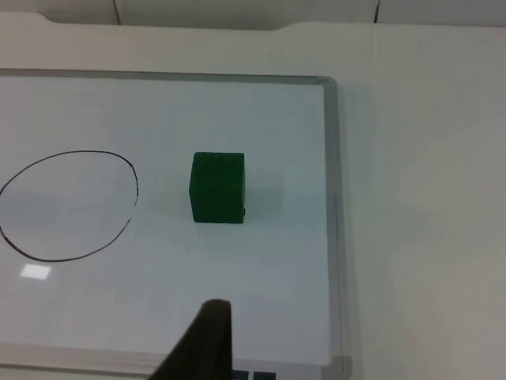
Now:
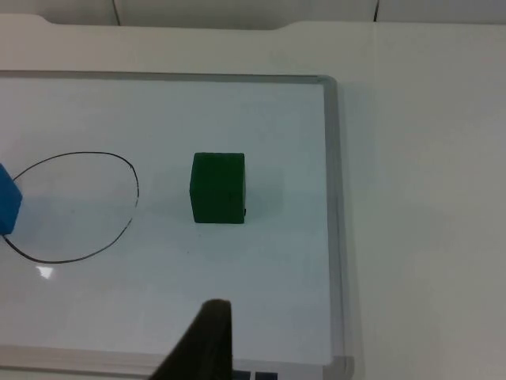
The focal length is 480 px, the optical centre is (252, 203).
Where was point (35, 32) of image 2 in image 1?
[36, 31]
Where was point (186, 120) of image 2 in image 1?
[186, 120]
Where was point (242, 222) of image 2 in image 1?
[241, 221]
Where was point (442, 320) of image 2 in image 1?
[440, 321]
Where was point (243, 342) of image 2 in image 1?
[241, 342]
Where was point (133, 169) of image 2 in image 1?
[132, 168]
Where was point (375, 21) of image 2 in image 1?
[375, 23]
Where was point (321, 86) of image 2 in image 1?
[321, 87]
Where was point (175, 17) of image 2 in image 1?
[175, 16]
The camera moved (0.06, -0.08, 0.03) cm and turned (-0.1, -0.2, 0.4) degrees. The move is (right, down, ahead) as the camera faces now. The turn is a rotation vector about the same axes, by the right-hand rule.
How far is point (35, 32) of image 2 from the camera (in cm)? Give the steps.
In image 1: (36, 31)
Lens distortion: small
With the camera's turn undone = (36, 31) rotated by (0.1, 0.2, -0.4) degrees = (37, 32)
Parallax in x = 37 - 35 = 2 px, too small to triangulate
Estimated depth ≈ 71.6 cm
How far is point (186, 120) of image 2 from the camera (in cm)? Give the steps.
In image 1: (186, 120)
Lens distortion: small
With the camera's turn undone = (186, 120) rotated by (0.1, 0.2, -0.4) degrees = (187, 120)
Parallax in x = 187 - 186 = 1 px, too small to triangulate
Estimated depth ≈ 56.9 cm
